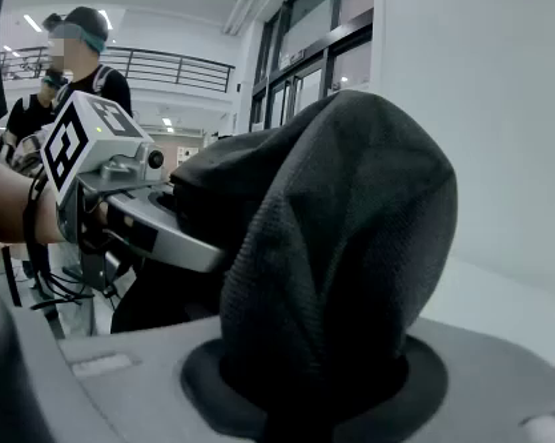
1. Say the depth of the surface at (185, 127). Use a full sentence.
In this image, the depth of the surface at (185, 127) is roughly 228.2 in.
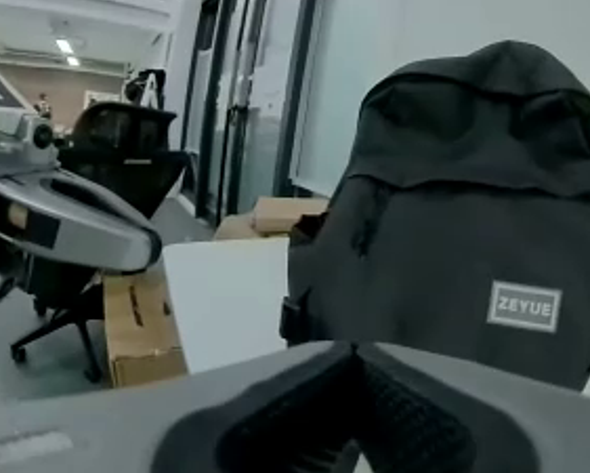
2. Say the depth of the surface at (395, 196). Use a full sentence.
In this image, the depth of the surface at (395, 196) is roughly 9.7 in.
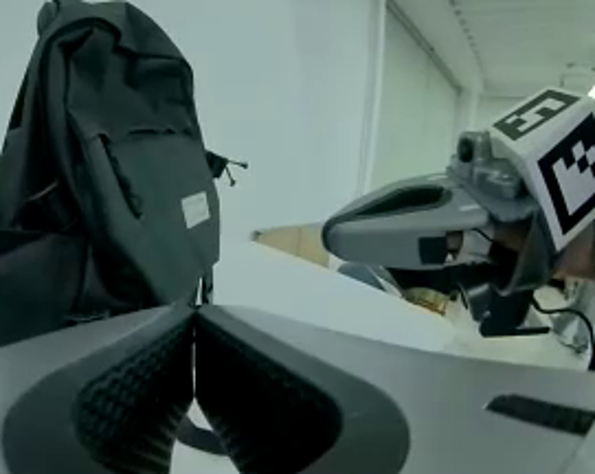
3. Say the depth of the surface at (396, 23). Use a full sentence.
In this image, the depth of the surface at (396, 23) is roughly 98.1 in.
